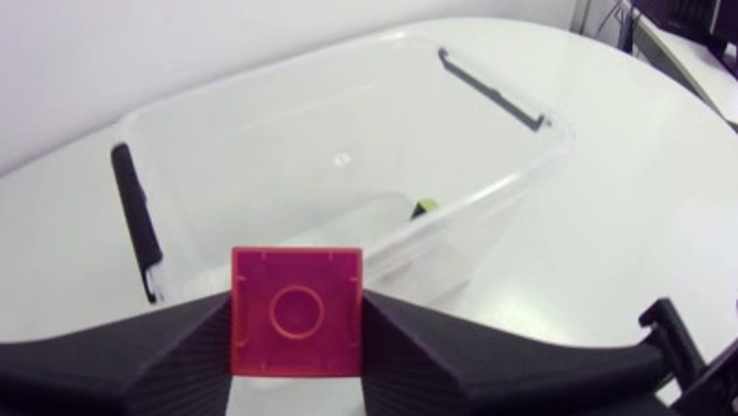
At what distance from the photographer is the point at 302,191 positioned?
0.386m

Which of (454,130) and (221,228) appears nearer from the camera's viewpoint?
(221,228)

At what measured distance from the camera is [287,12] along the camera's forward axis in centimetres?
62.4

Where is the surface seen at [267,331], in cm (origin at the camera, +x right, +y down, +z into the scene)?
(-2.3, 3.0, 9.4)

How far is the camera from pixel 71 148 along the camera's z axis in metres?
0.489

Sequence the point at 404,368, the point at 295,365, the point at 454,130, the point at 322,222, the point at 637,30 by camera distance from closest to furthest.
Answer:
the point at 404,368 → the point at 295,365 → the point at 454,130 → the point at 322,222 → the point at 637,30

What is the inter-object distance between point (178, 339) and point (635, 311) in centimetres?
46.0

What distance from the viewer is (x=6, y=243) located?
36.7 cm

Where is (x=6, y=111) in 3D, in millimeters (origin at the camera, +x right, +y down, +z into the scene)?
(-492, -131, 406)

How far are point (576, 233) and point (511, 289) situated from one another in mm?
122

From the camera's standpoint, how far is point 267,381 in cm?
31.4

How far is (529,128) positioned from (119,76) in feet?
1.758

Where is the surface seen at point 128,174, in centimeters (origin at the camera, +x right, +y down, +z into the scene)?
(-13.6, -1.8, 21.1)

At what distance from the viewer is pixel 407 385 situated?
6.6cm

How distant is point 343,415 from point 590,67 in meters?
0.785

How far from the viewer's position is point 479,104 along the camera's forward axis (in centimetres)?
34.2

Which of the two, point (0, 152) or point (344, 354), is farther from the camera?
point (0, 152)

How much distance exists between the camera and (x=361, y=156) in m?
0.402

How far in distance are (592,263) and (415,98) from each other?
0.867 ft

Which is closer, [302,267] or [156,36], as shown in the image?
[302,267]

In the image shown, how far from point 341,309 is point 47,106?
586 millimetres

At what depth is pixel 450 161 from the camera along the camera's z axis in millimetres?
401

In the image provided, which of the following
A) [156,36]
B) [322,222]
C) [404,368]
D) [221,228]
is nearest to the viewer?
[404,368]
